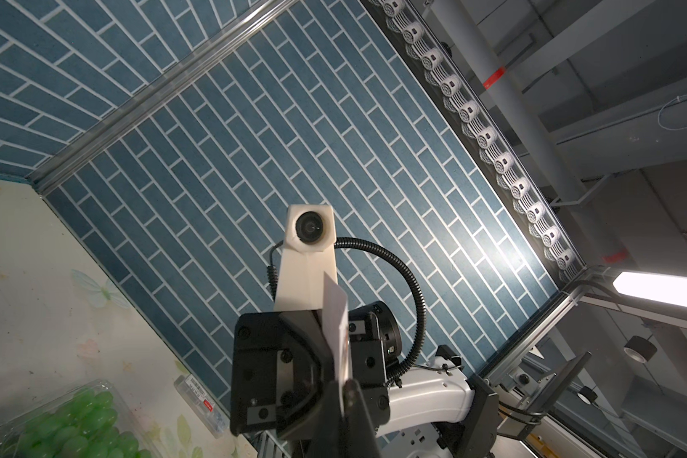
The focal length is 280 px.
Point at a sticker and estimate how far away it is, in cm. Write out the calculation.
Pixel: (196, 387)
Opposite edges: (187, 376), (212, 409)
Apparent span = sqrt((212 - 187)^2 + (409 - 376)^2) = 41 px
Physical span: about 7.9 cm
Distance = focal length * physical span / apparent span = 280 * 7.9 / 41 = 54.0 cm
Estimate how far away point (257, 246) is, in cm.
64.5
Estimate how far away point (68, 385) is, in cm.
37.3
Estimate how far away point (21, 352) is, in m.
0.351
